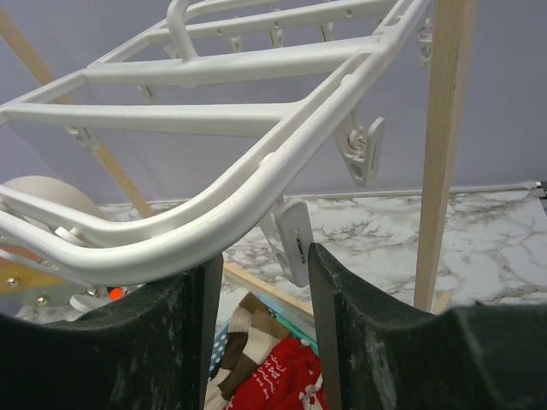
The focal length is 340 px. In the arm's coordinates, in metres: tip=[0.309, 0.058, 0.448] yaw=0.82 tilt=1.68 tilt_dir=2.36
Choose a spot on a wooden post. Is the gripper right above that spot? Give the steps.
Wooden post: at (455, 14)
Going straight down, the gripper lands at: (263, 251)
Offset right in the picture ≈ 0.098 m
Offset up in the picture ≈ 0.058 m
Picture right, in the arm's axes = (cos(yaw), sin(yaw)) = (cos(0.82), sin(0.82)) = (0.682, 0.731)
Picture up, in the arm's axes = (-sin(yaw), cos(yaw)) = (-0.731, 0.682)
Move = offset right · picture right + offset up · picture up = 0.098 · (0.682, 0.731) + 0.058 · (-0.731, 0.682) = (0.024, 0.111) m
Target = tip + move = (0.309, 0.058) + (0.024, 0.111) = (0.333, 0.169) m
Distance to move = √(0.024² + 0.111²) = 0.114 m
Lined up (within 0.02 m)? 0.114 ≥ 0.02, so no
